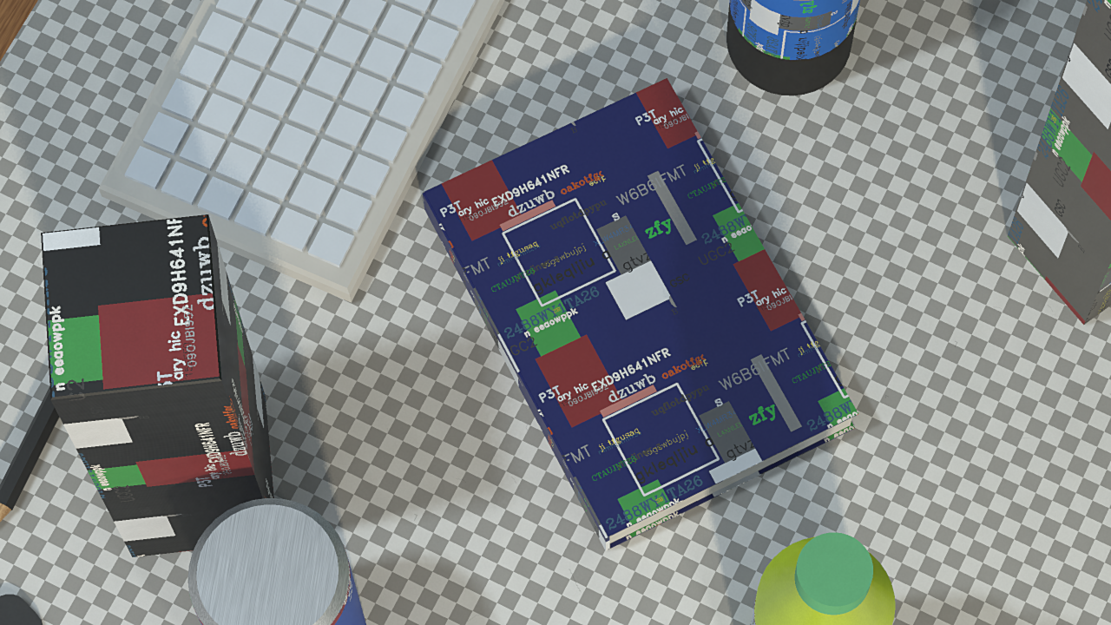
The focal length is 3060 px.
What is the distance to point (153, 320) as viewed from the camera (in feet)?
3.869

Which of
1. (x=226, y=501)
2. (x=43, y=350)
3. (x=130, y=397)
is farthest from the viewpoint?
(x=43, y=350)

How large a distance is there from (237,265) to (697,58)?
240 mm

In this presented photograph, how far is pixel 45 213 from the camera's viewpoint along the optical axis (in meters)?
1.435

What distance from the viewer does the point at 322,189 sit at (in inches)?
55.86

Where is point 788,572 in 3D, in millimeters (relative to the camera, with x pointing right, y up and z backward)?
(93, -104, -1225)

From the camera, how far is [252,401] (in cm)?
131.5

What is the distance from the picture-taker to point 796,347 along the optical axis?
4.541ft

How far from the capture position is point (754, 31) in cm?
140.2

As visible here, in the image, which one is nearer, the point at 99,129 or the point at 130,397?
the point at 130,397

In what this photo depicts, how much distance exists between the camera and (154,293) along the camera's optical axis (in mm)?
1183

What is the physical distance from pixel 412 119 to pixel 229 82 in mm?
89

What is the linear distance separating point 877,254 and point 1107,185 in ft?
0.530

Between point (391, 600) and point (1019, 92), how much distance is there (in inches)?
15.10

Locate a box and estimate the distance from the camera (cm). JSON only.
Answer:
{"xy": [155, 377], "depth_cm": 117.1}

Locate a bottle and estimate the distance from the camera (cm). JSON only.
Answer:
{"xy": [825, 585], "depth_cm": 119.5}

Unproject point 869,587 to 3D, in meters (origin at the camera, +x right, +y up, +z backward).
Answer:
(0.123, -0.107, -1.196)

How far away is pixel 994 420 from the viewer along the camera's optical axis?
1393 mm

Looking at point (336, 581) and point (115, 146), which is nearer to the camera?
point (336, 581)
